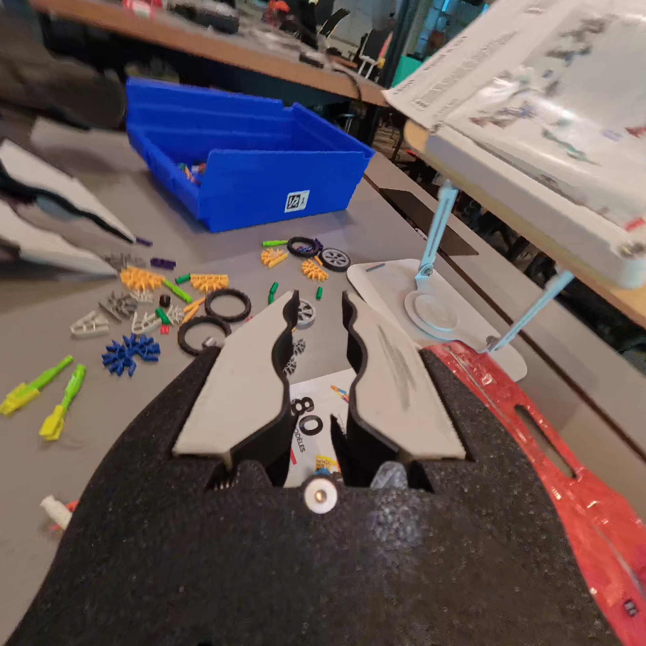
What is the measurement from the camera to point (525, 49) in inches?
10.49

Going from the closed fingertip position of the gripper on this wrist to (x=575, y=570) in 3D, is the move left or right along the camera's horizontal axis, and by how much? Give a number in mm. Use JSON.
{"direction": "right", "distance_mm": 43}

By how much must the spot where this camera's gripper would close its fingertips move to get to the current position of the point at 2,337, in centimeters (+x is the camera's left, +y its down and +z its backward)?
(23.7, 2.6, -4.8)

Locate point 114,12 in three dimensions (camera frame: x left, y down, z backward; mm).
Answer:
(362, -540, -471)

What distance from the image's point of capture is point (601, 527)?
0.733 ft

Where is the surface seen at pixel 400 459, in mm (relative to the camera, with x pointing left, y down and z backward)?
(-18, 32, -64)

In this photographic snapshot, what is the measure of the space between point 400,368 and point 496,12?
458 mm

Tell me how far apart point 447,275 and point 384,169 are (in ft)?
1.438

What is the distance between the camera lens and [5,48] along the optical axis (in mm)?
2408

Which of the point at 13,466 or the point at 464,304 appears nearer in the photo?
the point at 13,466

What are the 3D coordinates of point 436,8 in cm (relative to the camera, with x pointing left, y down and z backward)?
(-207.6, -572.5, -494.0)

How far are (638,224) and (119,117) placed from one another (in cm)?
52.0

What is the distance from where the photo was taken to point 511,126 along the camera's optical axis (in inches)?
9.03

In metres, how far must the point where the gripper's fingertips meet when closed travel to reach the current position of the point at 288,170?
0.272

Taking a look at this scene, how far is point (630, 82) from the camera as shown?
20.2 centimetres

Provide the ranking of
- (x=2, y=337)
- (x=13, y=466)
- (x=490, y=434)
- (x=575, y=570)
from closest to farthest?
(x=575, y=570) → (x=490, y=434) → (x=13, y=466) → (x=2, y=337)

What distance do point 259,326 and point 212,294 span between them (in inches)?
7.60

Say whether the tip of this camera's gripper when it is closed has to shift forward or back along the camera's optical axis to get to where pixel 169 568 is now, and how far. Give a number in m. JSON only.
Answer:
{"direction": "back", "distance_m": 0.110}

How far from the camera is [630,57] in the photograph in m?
0.204

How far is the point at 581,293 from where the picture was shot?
1084 millimetres

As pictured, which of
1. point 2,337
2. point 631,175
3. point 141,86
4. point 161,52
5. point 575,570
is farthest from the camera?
point 161,52

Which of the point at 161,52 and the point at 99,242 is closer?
the point at 99,242

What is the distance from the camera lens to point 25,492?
0.151 meters

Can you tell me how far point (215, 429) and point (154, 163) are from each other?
0.410m

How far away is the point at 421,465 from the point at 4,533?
21.5 centimetres

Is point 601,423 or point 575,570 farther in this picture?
point 601,423

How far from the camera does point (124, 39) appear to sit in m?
0.531
